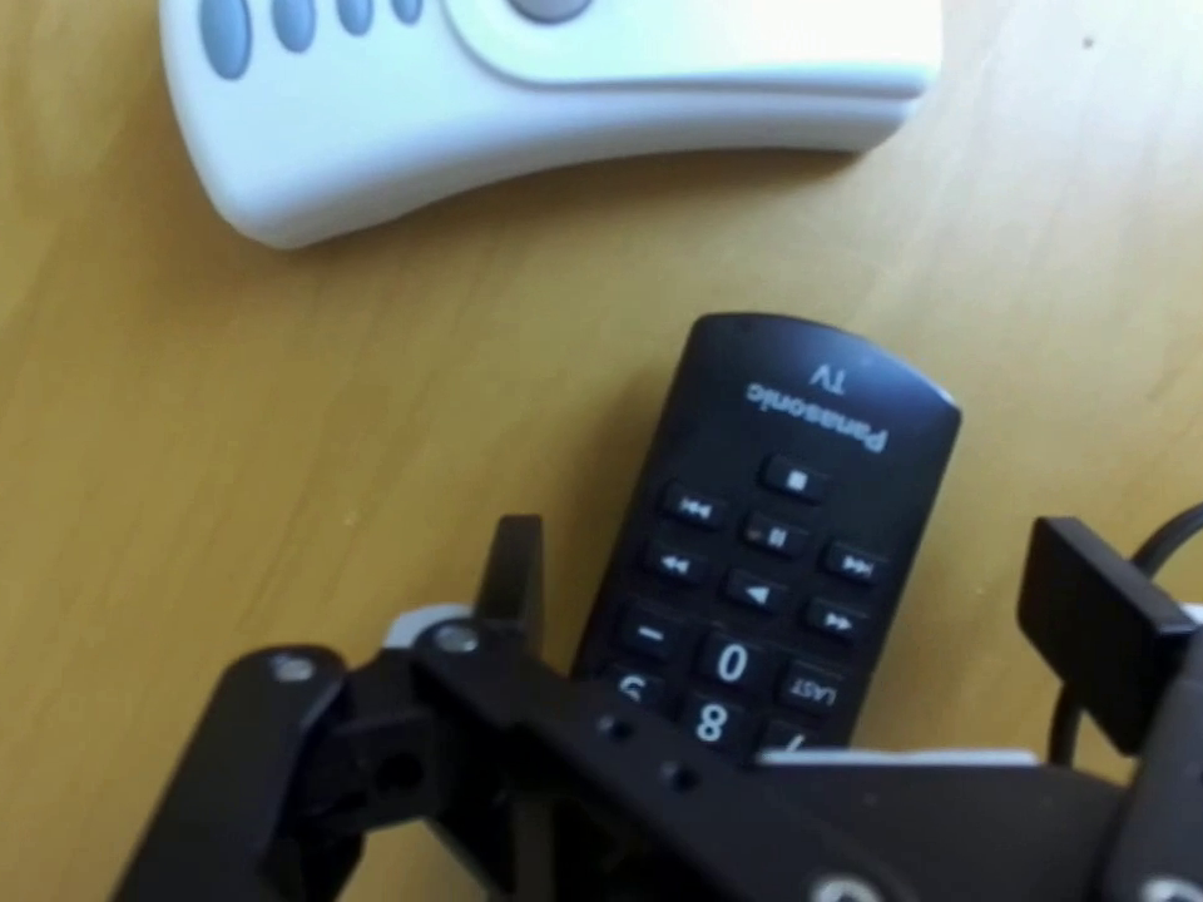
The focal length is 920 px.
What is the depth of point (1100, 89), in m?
0.186
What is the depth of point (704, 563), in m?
0.154
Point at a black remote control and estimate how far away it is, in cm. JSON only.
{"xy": [768, 539], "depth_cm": 15.5}
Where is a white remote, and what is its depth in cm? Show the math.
Pixel: (577, 108)
Endpoints: (179, 124), (900, 124)
Span in pixels = 900 - 179 = 721 px
Physical span ≈ 12.3 cm
Depth = focal length * physical span / span in pixels = 920 * 12.3 / 721 = 15.7 cm
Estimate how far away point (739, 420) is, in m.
0.156
